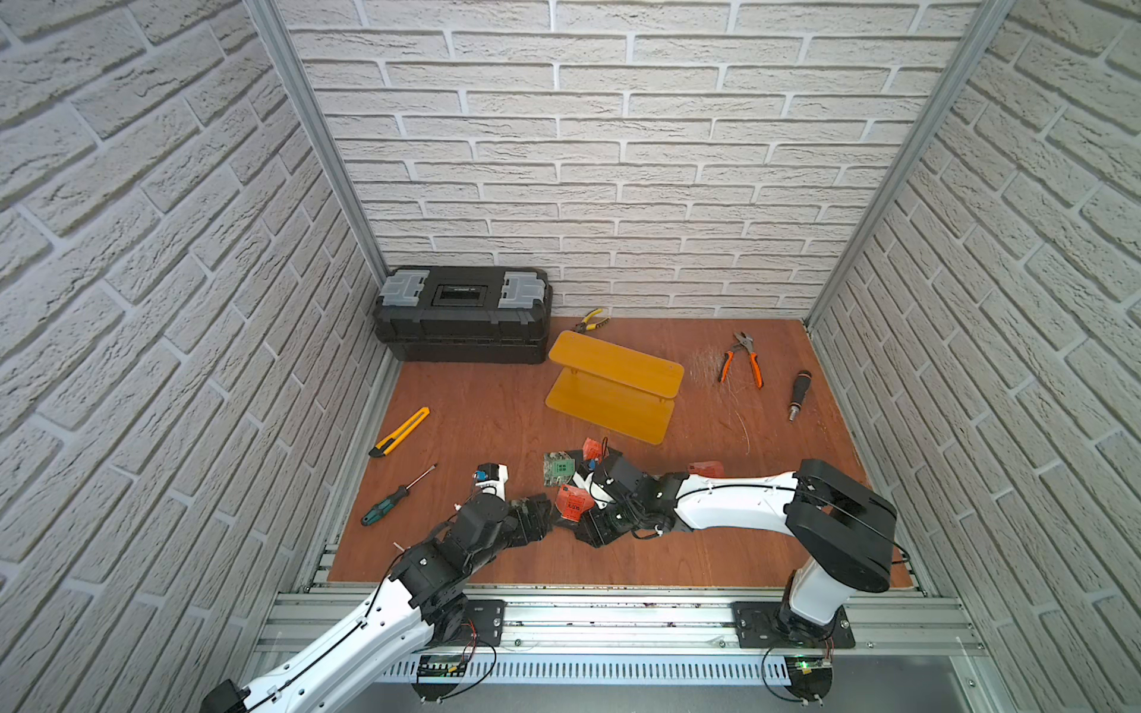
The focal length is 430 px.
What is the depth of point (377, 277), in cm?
111.3
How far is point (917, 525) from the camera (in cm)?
88.1
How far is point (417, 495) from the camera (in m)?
0.91
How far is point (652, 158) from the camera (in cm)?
91.8
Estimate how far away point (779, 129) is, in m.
0.87
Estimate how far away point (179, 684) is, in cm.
58.7
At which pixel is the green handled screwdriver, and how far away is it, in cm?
(378, 511), 85.8 cm
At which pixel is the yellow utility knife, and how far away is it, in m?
(384, 447), 0.961 m
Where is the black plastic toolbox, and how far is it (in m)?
(440, 312), 1.007 m
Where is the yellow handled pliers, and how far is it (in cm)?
(583, 325), 121.2 cm
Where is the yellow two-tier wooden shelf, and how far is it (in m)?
(603, 383), 0.942 m
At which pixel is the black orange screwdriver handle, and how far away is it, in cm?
(802, 382), 107.8 cm
